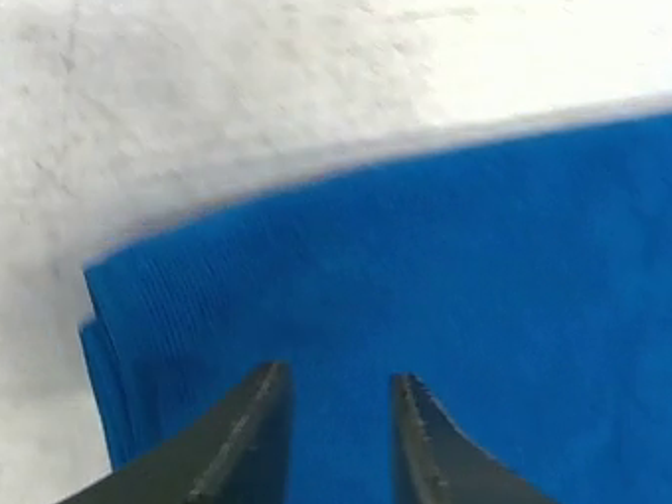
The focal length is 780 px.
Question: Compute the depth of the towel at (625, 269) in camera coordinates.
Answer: In this image, the depth of the towel at (625, 269) is roughly 22.5 cm.

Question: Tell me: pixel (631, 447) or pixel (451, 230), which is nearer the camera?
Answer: In the comparison between pixel (631, 447) and pixel (451, 230), the closer to the camera is pixel (451, 230).

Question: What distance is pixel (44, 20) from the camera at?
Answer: From where the picture was taken, pixel (44, 20) is about 16.3 cm away.

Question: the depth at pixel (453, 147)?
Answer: The range from the camera to pixel (453, 147) is 20.2 cm.

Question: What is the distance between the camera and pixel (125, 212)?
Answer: Pixel (125, 212) appears at a camera distance of 17.8 cm.

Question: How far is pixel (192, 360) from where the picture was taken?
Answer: In camera coordinates, pixel (192, 360) has a depth of 17.7 cm.

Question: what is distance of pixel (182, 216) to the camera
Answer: Measured from the camera, pixel (182, 216) is 18.4 cm away.

